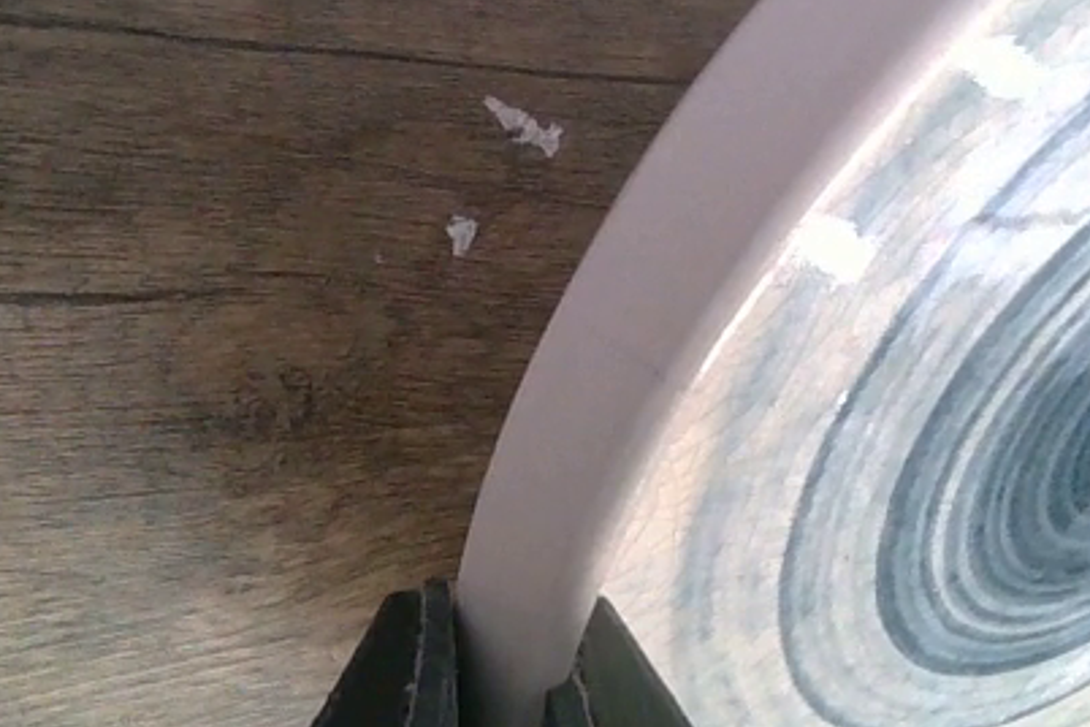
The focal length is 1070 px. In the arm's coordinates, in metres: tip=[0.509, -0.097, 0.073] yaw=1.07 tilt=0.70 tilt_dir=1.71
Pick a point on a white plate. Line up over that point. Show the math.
White plate: pixel (939, 367)
Where the gripper would land: (263, 516)
Offset right in the image ~ 0.042 m
Offset up in the image ~ 0.024 m
Image right, in the arm's axes = (cos(yaw), sin(yaw)) = (cos(1.07), sin(1.07)) = (0.480, 0.877)
Image up, in the arm's axes = (-sin(yaw), cos(yaw)) = (-0.877, 0.480)
Move = offset right * image right + offset up * image up = 0.042 * (0.480, 0.877) + 0.024 * (-0.877, 0.480) = (-0.001, 0.048) m
New position = tip + move = (0.509, -0.097) + (-0.001, 0.048) = (0.508, -0.049) m
Length of the move = sqrt((-0.001)**2 + 0.048**2) = 0.048 m
Lined up to begin with (within 0.02 m)? 0.048 >= 0.02, so no
